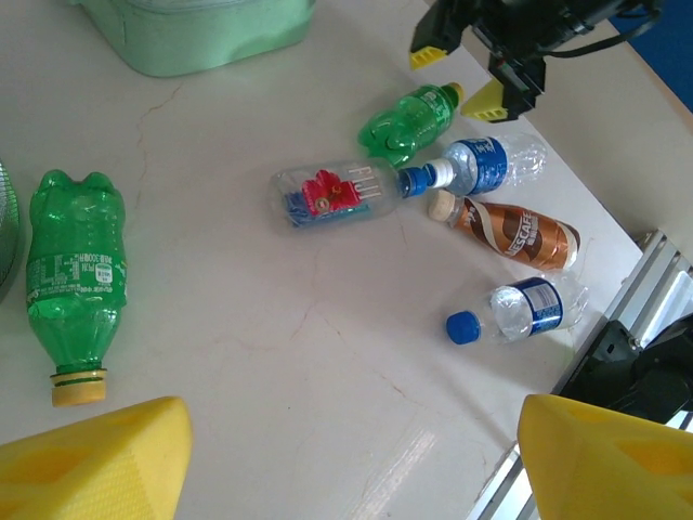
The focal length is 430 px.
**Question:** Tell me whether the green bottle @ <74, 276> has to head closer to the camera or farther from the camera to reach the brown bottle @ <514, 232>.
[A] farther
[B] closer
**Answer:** A

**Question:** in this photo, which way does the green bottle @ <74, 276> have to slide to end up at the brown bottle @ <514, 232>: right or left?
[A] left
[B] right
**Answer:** B

